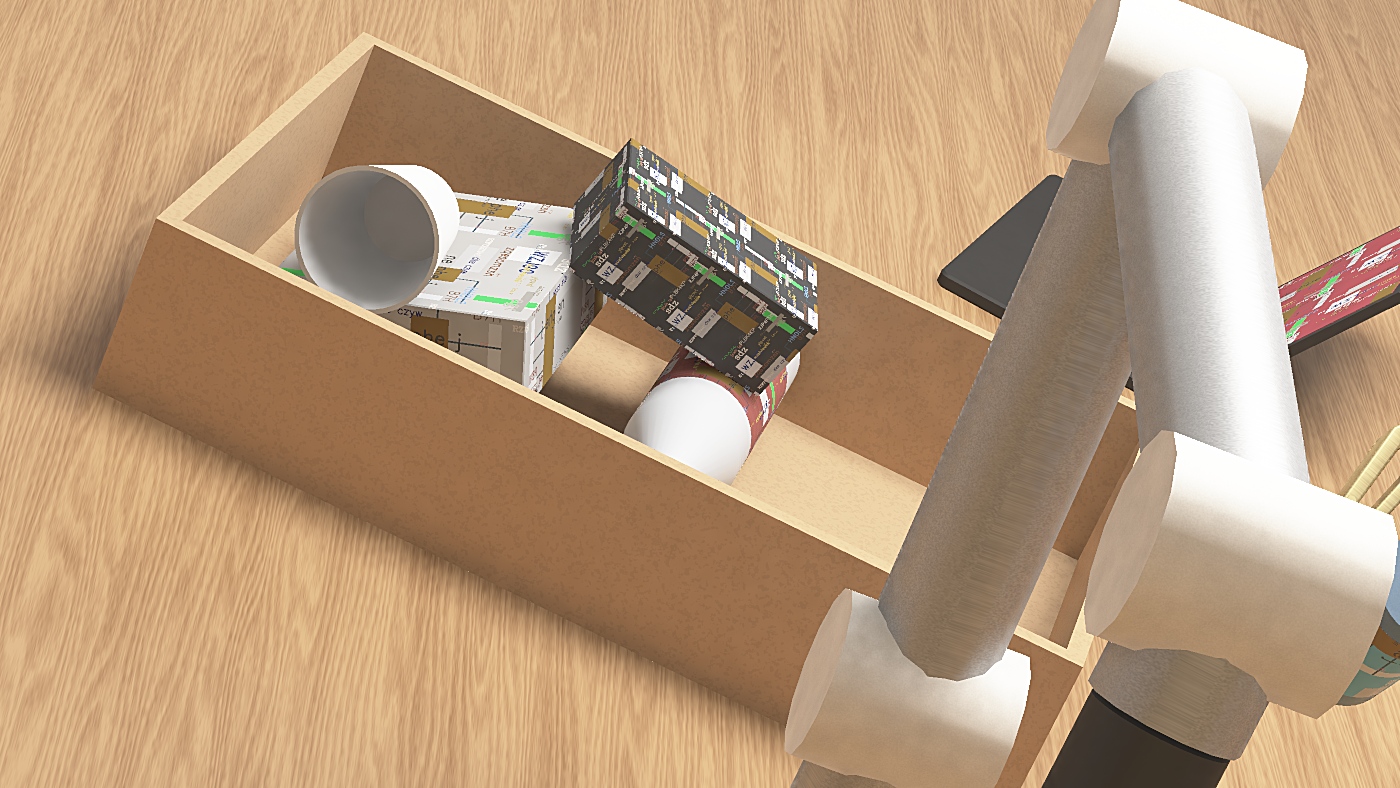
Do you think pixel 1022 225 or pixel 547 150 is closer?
pixel 547 150

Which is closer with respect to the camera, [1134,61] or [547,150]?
[1134,61]

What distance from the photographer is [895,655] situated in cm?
212.6

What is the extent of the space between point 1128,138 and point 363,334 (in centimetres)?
56.9

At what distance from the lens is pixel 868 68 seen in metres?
3.436

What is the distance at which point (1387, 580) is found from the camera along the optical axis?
5.587ft

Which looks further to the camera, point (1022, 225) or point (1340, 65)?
point (1340, 65)

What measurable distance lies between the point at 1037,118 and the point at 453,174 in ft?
2.812

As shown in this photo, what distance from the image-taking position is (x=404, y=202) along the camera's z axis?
100.24 inches

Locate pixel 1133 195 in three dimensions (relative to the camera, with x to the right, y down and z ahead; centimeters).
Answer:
(20.8, -9.5, 196.2)

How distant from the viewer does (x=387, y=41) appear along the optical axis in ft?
10.117

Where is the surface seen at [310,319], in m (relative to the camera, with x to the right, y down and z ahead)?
(-0.228, -0.044, 2.399)

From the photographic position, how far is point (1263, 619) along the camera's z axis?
169.6 centimetres

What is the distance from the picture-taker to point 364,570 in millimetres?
2387

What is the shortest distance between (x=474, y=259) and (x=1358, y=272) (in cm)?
86.9

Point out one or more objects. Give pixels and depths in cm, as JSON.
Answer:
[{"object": "cup", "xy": [376, 233], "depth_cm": 255.4}]

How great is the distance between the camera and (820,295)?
107.86 inches

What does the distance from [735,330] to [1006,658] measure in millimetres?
493
